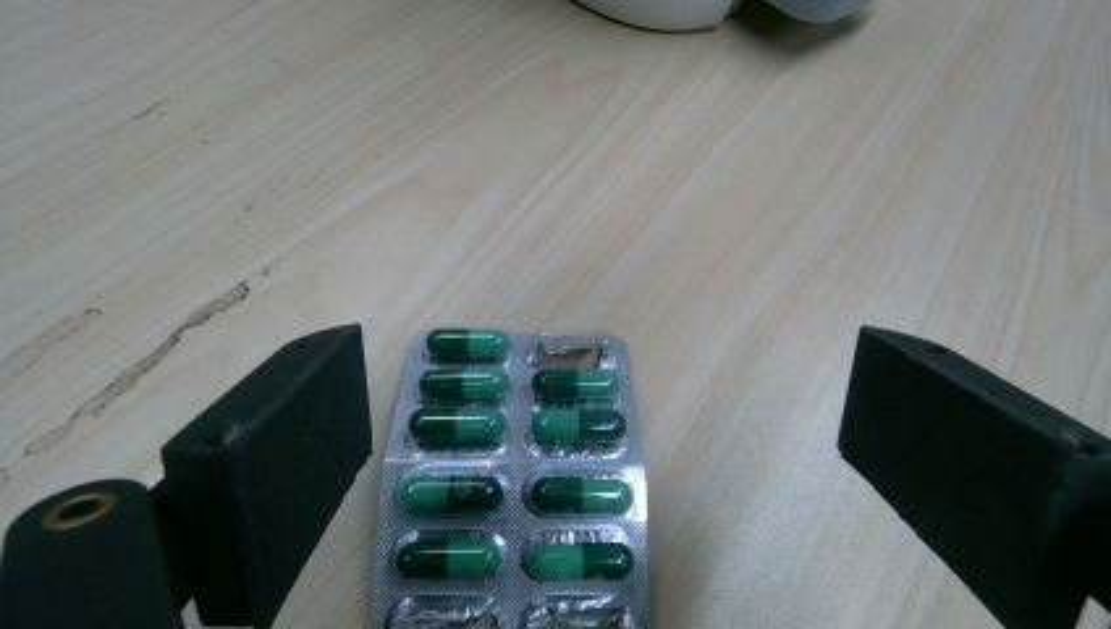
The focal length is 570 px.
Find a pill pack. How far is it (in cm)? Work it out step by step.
Pixel: (514, 499)
Edge pixels: (383, 478), (643, 478)
Span in the image = 643 - 383 = 260 px
Physical span: about 5.7 cm
Depth = focal length * physical span / span in the image = 570 * 5.7 / 260 = 12.5 cm
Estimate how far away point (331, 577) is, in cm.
12.2
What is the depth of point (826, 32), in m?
0.236
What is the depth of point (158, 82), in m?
0.195
